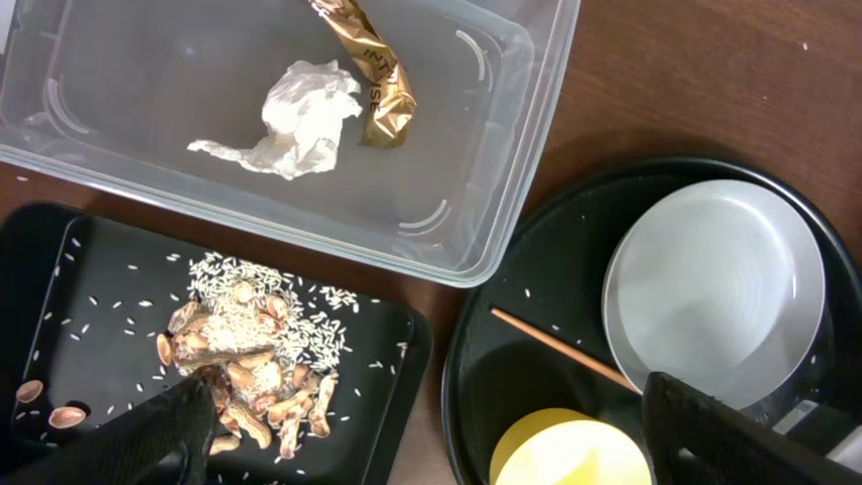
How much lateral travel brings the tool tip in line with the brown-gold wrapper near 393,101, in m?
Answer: Best guess: 0.025 m left.
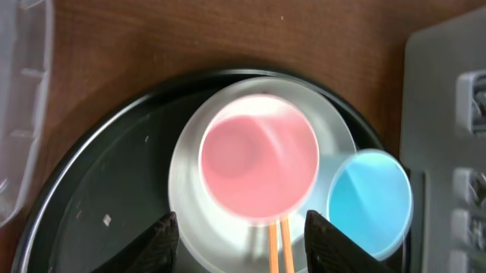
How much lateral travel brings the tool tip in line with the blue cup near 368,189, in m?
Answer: Best guess: 0.105 m right.
